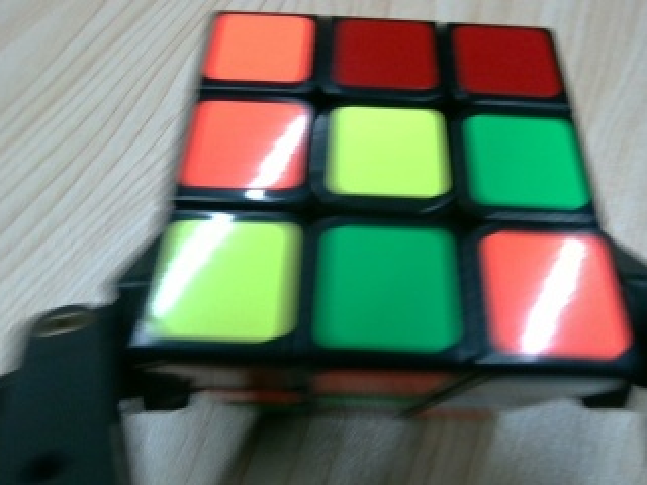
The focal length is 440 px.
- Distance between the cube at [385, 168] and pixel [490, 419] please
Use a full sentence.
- The distance separating the cube at [385, 168] and pixel [490, 419] is roughly 6.7 cm.
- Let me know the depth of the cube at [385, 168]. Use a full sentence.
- In this image, the depth of the cube at [385, 168] is roughly 6.1 cm.
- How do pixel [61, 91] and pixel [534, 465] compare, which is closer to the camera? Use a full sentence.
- Looking at pixel [61, 91] and pixel [534, 465], what sits nearer the lens is pixel [534, 465].
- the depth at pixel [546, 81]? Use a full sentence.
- The range from the camera to pixel [546, 81] is 6.8 cm.
